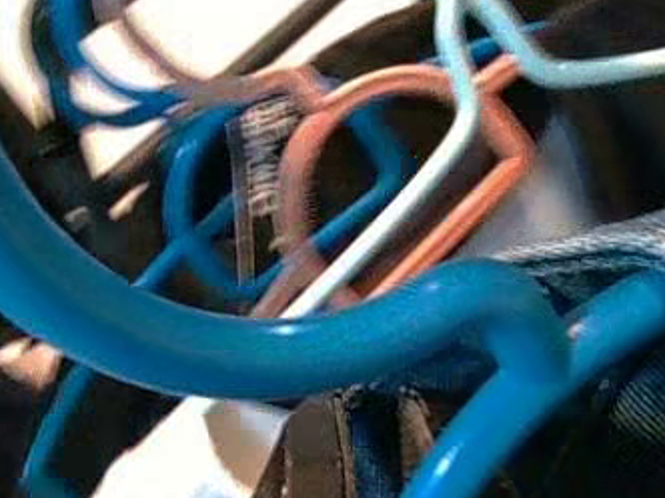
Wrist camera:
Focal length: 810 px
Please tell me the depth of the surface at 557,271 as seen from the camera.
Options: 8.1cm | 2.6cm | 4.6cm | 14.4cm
8.1cm
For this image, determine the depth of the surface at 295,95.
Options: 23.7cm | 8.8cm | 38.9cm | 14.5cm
23.7cm
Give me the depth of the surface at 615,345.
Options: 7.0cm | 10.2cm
7.0cm
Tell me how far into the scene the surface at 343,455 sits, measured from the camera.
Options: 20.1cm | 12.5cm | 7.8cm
7.8cm
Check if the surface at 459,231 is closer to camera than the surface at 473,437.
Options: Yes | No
No
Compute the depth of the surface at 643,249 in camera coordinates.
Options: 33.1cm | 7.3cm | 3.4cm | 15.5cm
7.3cm
